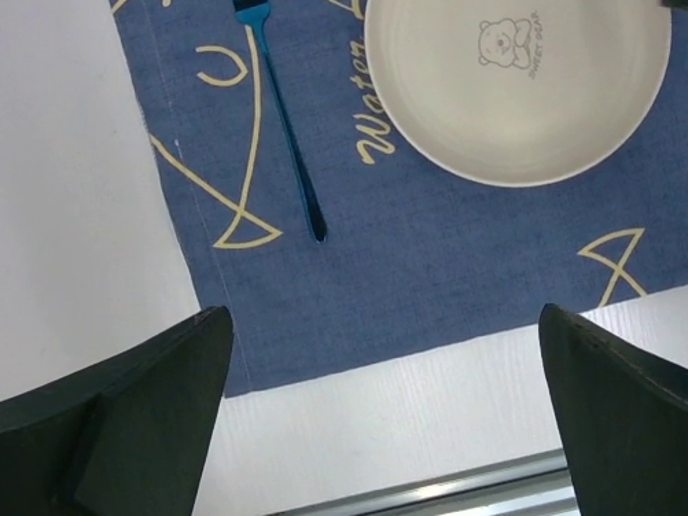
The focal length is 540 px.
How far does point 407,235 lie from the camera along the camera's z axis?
37.9 cm

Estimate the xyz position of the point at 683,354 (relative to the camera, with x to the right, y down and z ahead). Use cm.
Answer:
(24.8, 7.1, 37.5)

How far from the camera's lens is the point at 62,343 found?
408 mm

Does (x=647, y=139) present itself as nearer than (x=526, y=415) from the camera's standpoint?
Yes

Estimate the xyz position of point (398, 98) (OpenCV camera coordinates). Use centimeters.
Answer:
(3.7, -10.8, 35.8)

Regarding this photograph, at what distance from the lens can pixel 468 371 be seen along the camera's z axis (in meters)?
0.388

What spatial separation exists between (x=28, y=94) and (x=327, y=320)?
0.876ft

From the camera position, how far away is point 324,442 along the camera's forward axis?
0.401 metres

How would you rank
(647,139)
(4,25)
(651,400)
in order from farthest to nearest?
(4,25) → (647,139) → (651,400)

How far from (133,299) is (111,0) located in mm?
211

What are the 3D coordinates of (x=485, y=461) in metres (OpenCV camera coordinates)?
(0.106, 0.152, 0.395)

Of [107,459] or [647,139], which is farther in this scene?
[647,139]

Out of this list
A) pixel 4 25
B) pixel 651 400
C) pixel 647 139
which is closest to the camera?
pixel 651 400

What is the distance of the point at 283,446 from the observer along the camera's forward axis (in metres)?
0.404

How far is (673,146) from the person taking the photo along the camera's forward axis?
1.175 feet

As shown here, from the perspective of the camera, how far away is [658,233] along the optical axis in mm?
365

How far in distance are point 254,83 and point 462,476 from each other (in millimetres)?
324

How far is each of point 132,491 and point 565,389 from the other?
0.096 meters

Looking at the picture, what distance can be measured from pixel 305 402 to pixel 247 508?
3.73 inches

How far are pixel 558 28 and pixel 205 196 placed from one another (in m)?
0.271

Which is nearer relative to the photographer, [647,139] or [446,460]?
[647,139]

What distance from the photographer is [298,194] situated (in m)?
0.381

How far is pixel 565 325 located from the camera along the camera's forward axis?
12.7 cm
